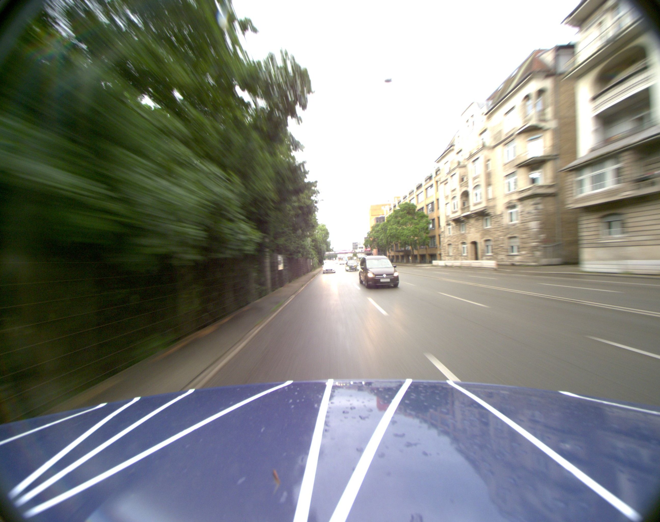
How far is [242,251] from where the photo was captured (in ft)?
16.4

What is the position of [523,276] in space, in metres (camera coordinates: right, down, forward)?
(13.27, 0.91, 16.04)

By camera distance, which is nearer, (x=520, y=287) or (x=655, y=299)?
(x=655, y=299)

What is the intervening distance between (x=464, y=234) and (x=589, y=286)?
82.8ft

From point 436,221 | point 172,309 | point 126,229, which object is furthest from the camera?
point 436,221

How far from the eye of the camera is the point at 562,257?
2178 centimetres

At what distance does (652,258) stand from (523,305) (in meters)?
15.0

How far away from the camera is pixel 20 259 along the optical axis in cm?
207

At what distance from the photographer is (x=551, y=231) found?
21861 millimetres

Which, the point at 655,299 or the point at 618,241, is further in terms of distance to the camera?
the point at 618,241

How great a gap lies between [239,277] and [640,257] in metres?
23.6

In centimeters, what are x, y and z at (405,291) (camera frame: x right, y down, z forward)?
(362, 138, 1135)

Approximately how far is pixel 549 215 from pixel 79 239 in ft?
100

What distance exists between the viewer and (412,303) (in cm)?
841

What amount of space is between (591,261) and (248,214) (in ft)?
68.9

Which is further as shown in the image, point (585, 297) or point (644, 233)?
point (644, 233)

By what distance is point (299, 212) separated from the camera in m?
20.5

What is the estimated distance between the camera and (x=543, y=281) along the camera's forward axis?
42.1 feet

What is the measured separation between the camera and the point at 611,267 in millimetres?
13926

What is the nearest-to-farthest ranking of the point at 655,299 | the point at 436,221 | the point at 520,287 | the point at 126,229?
1. the point at 126,229
2. the point at 655,299
3. the point at 520,287
4. the point at 436,221

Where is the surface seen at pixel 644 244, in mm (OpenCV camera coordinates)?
(19423, -1198, 14377)

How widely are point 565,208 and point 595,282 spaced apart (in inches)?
575

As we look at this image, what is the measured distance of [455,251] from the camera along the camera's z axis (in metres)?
36.7
